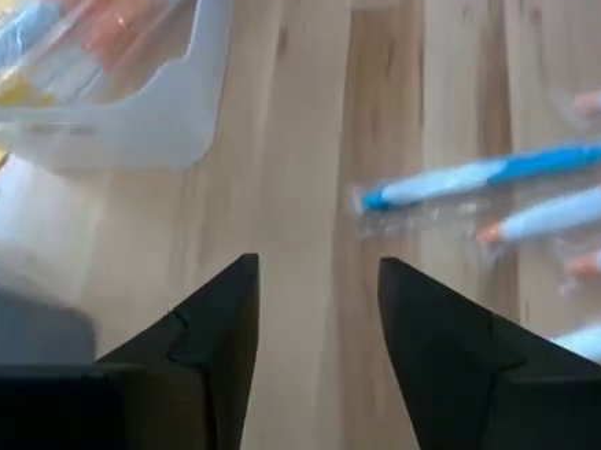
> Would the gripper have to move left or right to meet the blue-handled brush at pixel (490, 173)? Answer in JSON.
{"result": "right"}
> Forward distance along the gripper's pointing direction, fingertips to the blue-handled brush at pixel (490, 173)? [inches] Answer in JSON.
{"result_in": 4.4}
